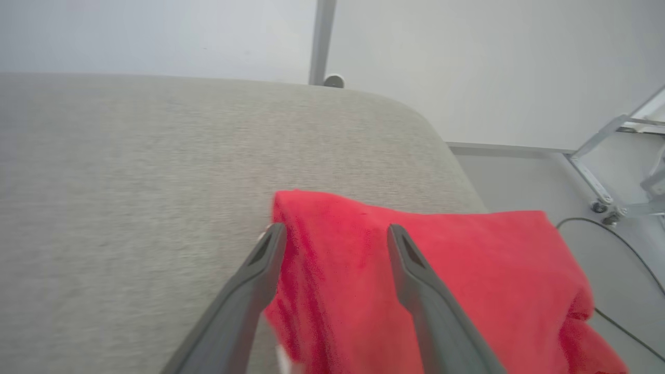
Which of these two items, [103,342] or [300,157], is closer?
[103,342]

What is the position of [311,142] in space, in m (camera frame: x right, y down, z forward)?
(-0.018, -0.060, 0.240)

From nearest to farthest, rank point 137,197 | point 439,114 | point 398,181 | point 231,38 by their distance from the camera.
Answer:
point 137,197 < point 398,181 < point 231,38 < point 439,114

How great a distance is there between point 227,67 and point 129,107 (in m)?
0.238

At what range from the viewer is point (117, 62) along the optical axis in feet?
1.237

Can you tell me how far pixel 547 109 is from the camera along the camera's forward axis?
0.614m

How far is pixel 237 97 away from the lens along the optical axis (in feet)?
0.876

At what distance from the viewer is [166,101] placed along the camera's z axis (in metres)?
0.240

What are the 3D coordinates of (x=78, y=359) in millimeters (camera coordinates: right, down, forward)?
(-116, 70, 111)

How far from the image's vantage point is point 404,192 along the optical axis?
0.216 metres

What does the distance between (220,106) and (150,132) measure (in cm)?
6.9

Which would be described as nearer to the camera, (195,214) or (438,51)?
(195,214)

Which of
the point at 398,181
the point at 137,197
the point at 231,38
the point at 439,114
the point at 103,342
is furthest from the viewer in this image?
the point at 439,114

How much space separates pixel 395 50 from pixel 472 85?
199 millimetres

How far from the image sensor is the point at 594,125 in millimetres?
688

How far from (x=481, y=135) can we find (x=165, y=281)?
74.0cm

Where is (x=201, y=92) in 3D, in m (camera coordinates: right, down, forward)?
(-0.134, -0.119, 0.263)

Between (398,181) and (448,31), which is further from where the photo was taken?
(448,31)

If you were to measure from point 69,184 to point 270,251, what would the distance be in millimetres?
166

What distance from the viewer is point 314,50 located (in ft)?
1.372

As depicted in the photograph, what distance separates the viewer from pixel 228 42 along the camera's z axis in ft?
1.270

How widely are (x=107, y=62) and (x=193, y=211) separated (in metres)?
0.393

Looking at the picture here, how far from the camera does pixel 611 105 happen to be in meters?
0.636
